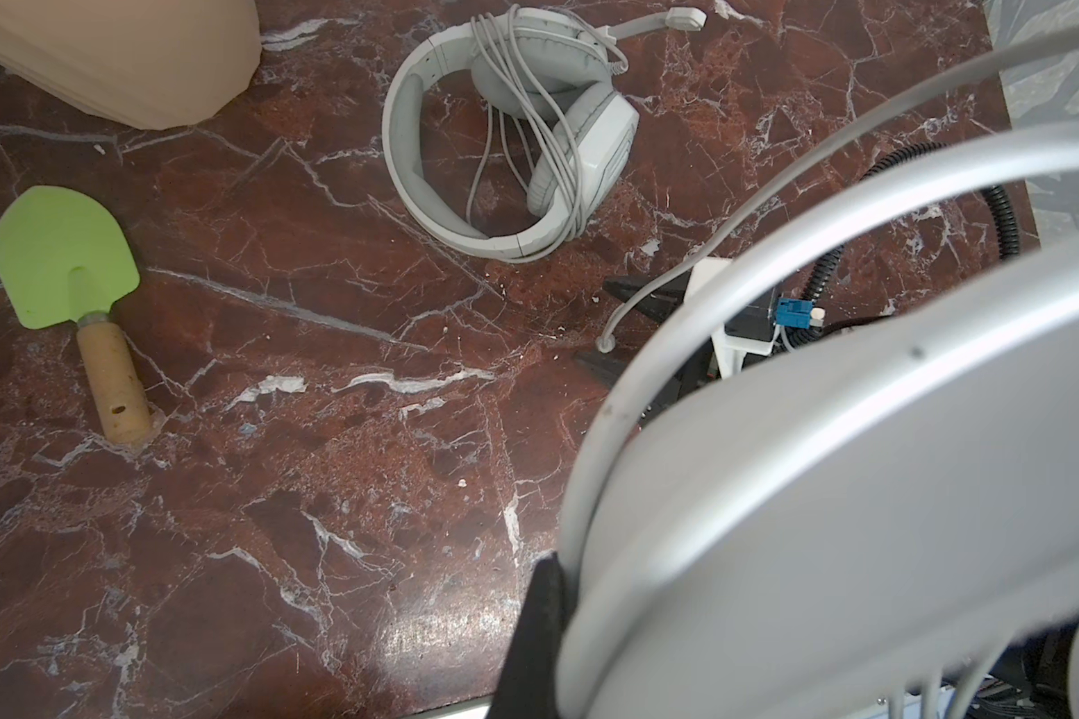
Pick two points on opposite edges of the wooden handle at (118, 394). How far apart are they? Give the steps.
Real size: about 8.5 cm
Edge pixels: (96, 321), (134, 443)
Size in the image = sqrt((134 - 96)^2 + (443 - 321)^2) = 128 px
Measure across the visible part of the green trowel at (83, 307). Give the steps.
Real size: about 19.6 cm
Edge pixels: (32, 187), (141, 441)
Size in the image = sqrt((141 - 32)^2 + (441 - 187)^2) = 276 px
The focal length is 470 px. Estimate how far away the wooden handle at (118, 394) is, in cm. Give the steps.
Depth = focal length * real size / size in the image = 470 * 8.5 / 128 = 31.2 cm
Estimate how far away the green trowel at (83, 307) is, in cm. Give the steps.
Depth = focal length * real size / size in the image = 470 * 19.6 / 276 = 33.4 cm
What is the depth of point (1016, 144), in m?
0.06
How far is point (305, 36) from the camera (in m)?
0.41
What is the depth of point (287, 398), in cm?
36.0
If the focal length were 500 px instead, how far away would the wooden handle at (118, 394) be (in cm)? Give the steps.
Depth = focal length * real size / size in the image = 500 * 8.5 / 128 = 33.2 cm
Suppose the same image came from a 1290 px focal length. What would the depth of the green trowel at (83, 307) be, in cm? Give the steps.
Depth = focal length * real size / size in the image = 1290 * 19.6 / 276 = 91.6 cm
